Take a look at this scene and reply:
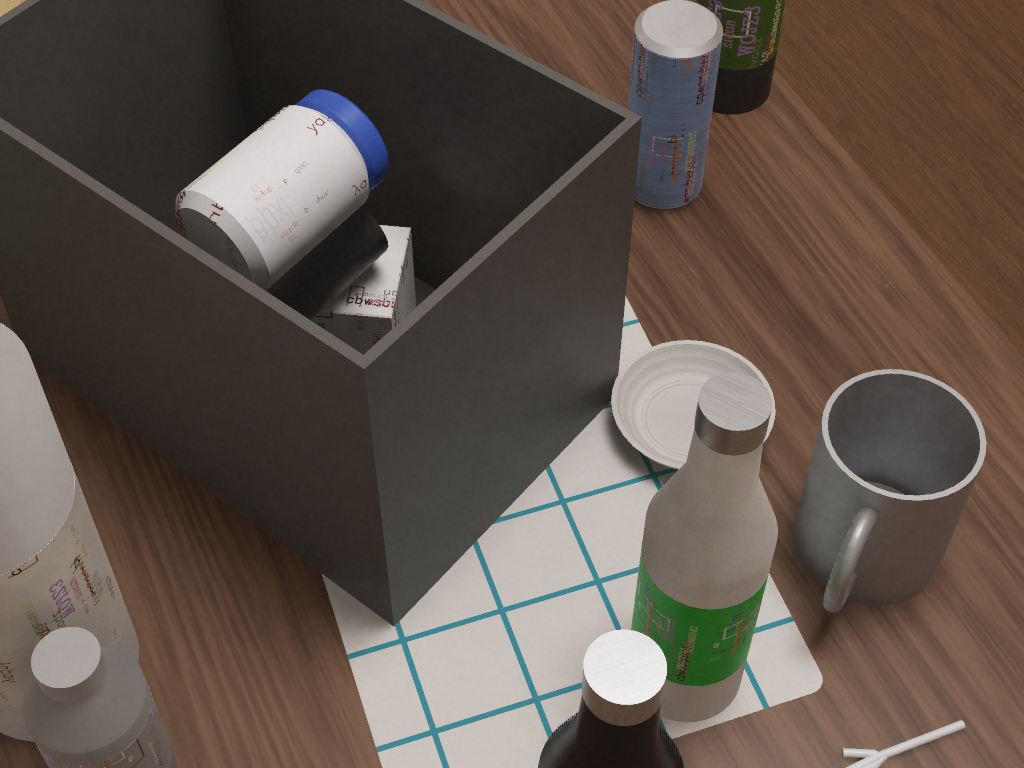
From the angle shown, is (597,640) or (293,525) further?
(293,525)

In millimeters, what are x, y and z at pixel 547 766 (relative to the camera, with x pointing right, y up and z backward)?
(14, -153, -621)

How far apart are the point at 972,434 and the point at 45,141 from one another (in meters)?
0.52

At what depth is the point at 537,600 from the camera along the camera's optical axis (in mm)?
838

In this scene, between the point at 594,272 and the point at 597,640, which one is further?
the point at 594,272

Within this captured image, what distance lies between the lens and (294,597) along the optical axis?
839 millimetres

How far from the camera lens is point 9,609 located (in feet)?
2.26

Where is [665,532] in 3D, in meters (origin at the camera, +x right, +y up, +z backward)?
(0.068, -0.066, -0.687)

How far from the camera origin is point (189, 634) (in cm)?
82.5

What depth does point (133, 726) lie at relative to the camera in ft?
2.30

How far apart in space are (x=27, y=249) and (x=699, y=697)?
0.42m

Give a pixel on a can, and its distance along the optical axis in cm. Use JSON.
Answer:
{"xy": [673, 99], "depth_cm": 94.0}

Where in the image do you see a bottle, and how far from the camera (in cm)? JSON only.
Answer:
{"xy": [709, 551], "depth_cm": 67.7}

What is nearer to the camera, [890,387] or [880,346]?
[890,387]

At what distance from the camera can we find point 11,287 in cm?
87.9

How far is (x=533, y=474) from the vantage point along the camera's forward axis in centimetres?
88.0

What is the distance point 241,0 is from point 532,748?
0.46 metres

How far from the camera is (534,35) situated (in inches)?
44.39

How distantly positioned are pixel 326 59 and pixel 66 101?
0.479 ft
